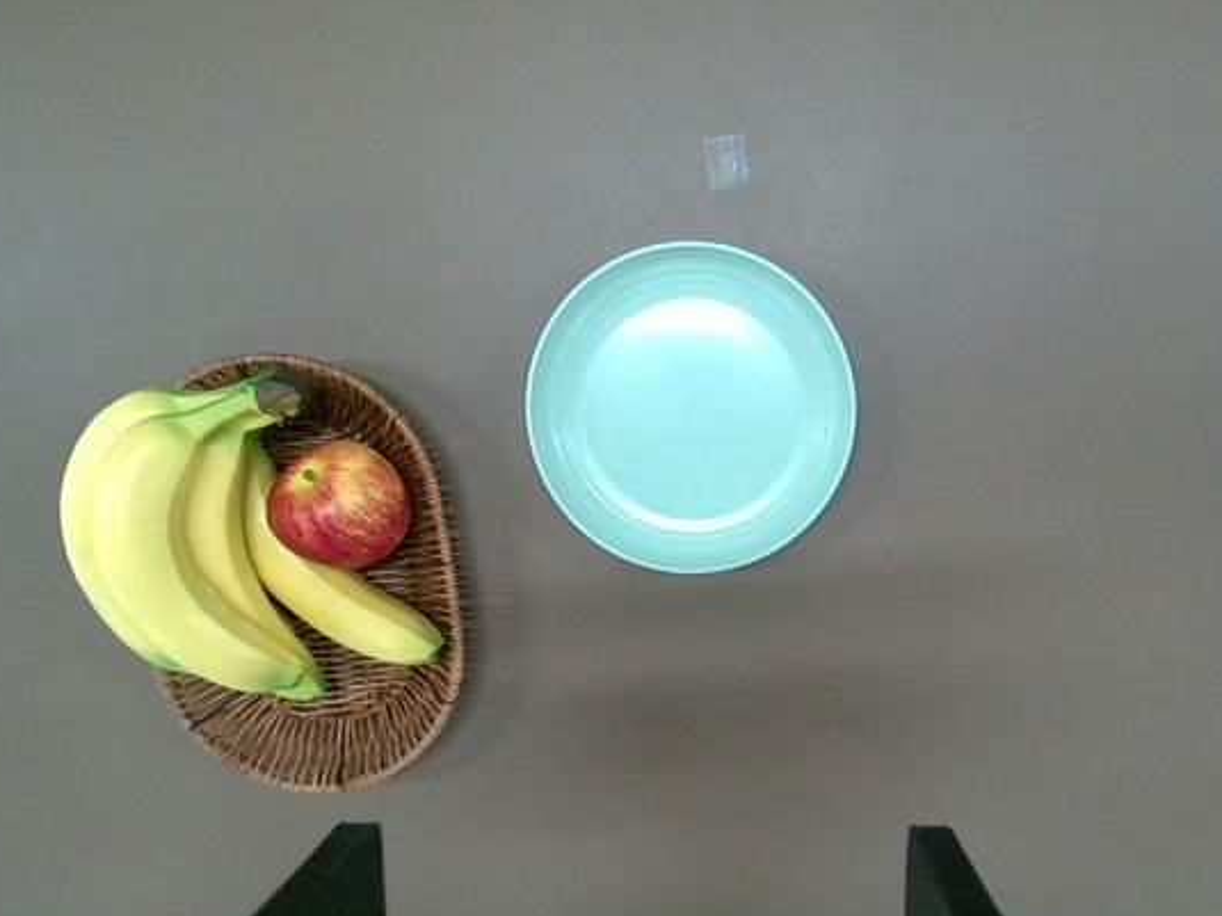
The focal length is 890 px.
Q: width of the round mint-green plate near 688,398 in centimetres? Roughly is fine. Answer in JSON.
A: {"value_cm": 20}
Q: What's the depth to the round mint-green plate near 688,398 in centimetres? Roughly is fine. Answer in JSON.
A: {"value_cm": 55}
